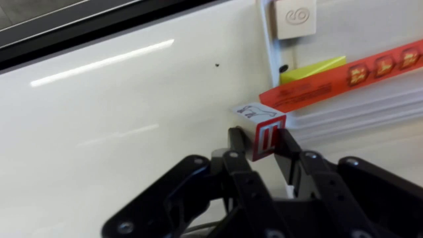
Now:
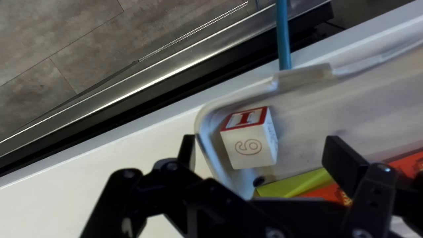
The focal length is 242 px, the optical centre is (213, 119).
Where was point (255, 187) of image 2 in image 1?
[280, 73]
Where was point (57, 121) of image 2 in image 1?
[71, 15]
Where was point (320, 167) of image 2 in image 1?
[335, 58]
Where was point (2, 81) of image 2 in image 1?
out of view
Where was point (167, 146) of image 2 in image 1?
[203, 37]
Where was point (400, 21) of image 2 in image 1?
out of view
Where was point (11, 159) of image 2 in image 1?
[1, 57]
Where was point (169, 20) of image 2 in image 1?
out of view
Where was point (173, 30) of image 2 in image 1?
out of view
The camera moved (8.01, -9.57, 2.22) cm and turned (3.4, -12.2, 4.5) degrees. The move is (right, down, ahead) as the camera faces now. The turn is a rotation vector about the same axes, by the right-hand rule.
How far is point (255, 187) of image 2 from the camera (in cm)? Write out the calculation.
Same point in image 1: (280, 73)
Lens distortion: small
Without the rotation = (280, 73) rotated by (-3.4, 12.2, -4.5) degrees = (335, 77)
Parallax in y = 77 - 187 = -110 px
Pixels from centre = 77 - 119 = -42 px
Depth = (focal length * move down - pixels from centre * move ahead) / parallax = (242 * (-9.57) - (-42) * 2.22) / (-110) = (-2315.94 - (-93.24)) / (-110) = -2222.7 / (-110) = 20.2 cm
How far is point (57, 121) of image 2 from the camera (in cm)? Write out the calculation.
Same point in image 1: (71, 15)
Lens distortion: small
Without the rotation = (71, 15) rotated by (-3.4, 12.2, -4.5) degrees = (129, 49)
Parallax in x = 129 - 57 = 72 px
Pixels from centre = 129 - 213 = -84 px
Depth = (focal length * move right - pixels from centre * move ahead) / parallax = (242 * 8.01 - (-84) * 2.22) / 72 = (1938.42 - (-186.48)) / 72 = 2124.9 / 72 = 29.5 cm
